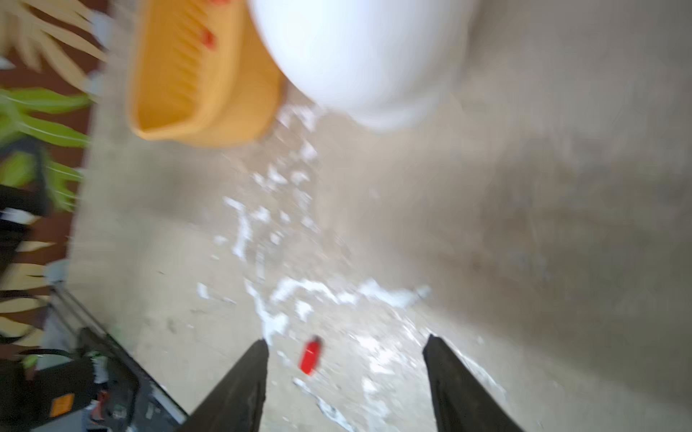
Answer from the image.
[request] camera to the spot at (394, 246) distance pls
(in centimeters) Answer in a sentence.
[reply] From the lens, the spot at (394, 246) is about 17.2 centimeters away.
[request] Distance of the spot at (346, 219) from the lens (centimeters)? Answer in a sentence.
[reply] The spot at (346, 219) appears at a camera distance of 19.2 centimeters.
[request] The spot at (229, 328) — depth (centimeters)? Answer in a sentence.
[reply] The estimated depth of the spot at (229, 328) from the camera is 25.0 centimeters.
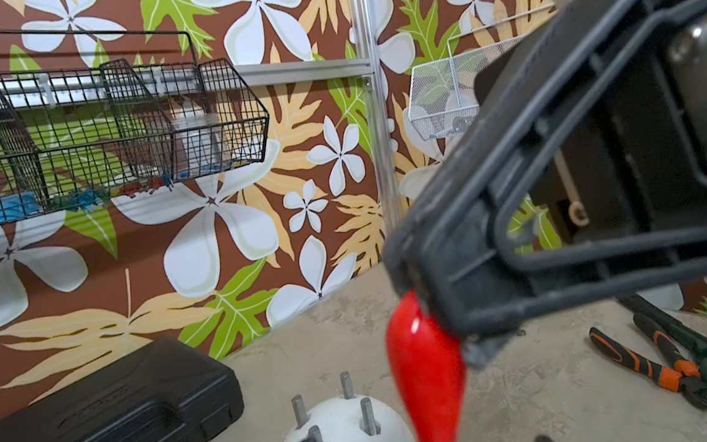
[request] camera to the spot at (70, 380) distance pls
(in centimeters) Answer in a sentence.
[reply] From the lens, the spot at (70, 380) is about 59.2 centimeters away.
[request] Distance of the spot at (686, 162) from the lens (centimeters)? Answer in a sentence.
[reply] The spot at (686, 162) appears at a camera distance of 7.2 centimeters.
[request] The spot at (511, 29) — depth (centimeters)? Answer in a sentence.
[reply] The estimated depth of the spot at (511, 29) from the camera is 64.0 centimeters.
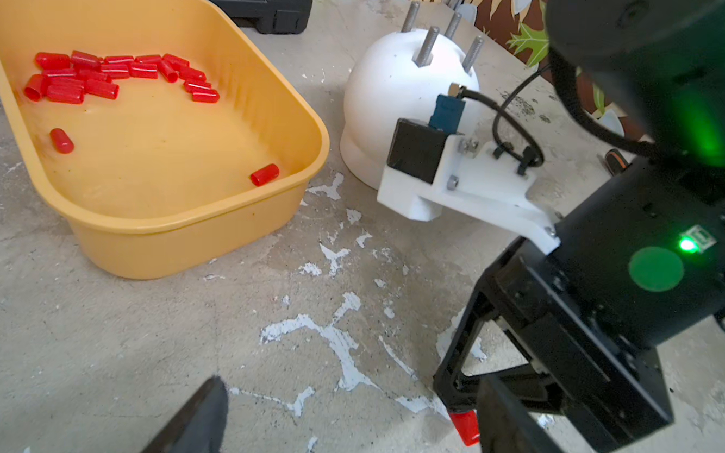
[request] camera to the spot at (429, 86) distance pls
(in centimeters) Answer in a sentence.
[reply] From the lens, the spot at (429, 86) is about 26.2 centimeters away.
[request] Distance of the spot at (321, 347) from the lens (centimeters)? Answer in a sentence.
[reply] The spot at (321, 347) appears at a camera distance of 23.0 centimeters.
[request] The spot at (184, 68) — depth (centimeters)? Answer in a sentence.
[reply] The estimated depth of the spot at (184, 68) from the camera is 32.9 centimeters.
